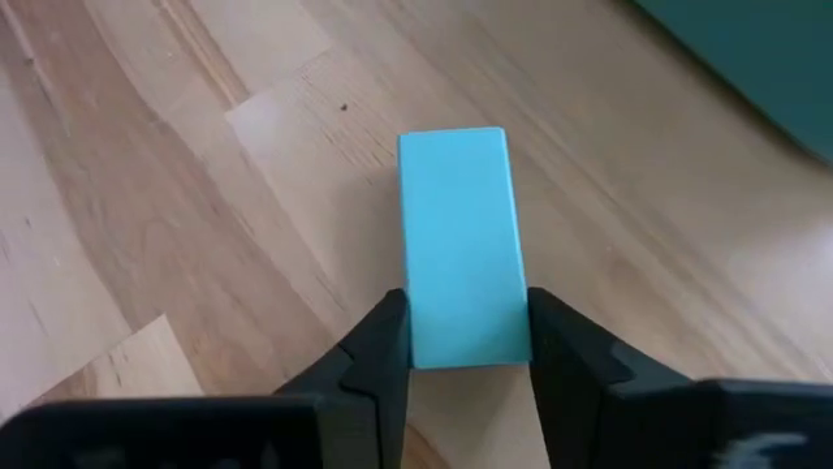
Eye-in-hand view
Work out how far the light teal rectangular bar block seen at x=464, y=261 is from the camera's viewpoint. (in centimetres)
9.9 cm.
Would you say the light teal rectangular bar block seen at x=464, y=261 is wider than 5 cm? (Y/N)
N.
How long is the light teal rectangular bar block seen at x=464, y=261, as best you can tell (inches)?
2.3 in.
